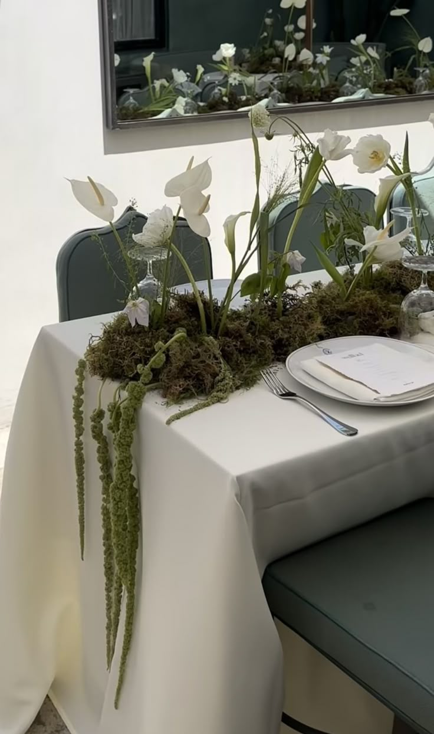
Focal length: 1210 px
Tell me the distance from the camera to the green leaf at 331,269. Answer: 2.42 metres
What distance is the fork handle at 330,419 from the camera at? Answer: 2.07 metres
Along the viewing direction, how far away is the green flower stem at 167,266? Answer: 2.21 metres
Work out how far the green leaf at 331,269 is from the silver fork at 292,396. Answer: 0.38 metres
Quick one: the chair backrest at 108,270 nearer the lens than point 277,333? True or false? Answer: false
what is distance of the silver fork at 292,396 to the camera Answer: 2.14 metres
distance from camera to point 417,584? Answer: 2.03 metres
